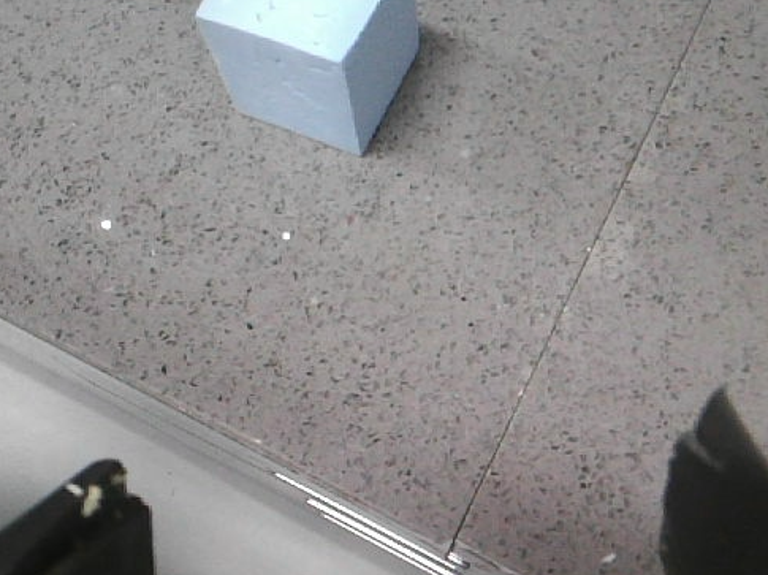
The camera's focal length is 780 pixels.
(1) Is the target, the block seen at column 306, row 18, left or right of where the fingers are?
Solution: Left, that's it.
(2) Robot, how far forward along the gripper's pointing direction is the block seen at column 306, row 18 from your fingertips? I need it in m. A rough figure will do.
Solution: 0.19 meters.
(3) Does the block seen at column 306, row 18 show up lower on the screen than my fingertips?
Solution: No.
